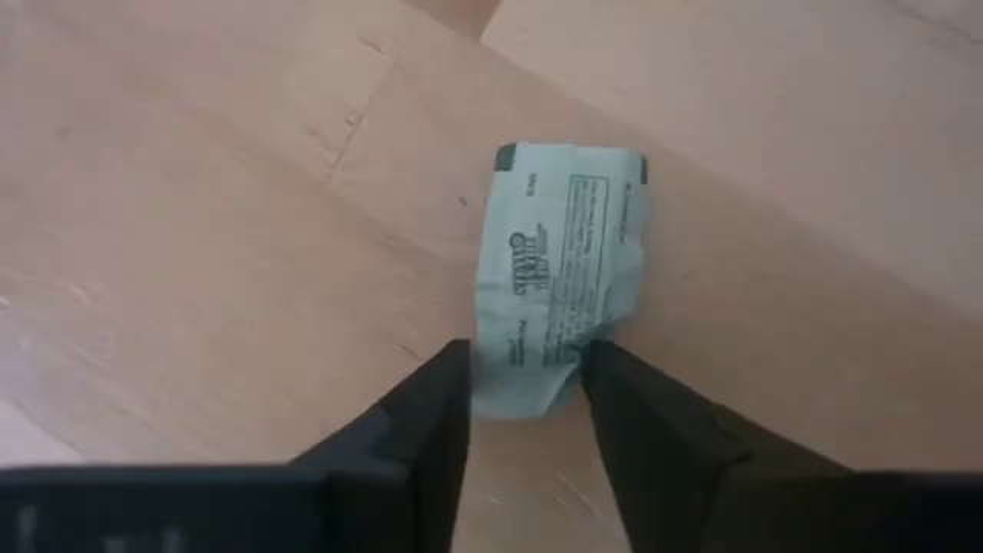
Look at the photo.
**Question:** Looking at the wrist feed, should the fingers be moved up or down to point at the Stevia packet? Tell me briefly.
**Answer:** Up, in its own frame.

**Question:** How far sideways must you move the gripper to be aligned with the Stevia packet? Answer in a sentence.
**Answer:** My estimate is 0.3 cm to the right.

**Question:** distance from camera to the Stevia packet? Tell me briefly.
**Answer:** Roughly 9.5 cm.

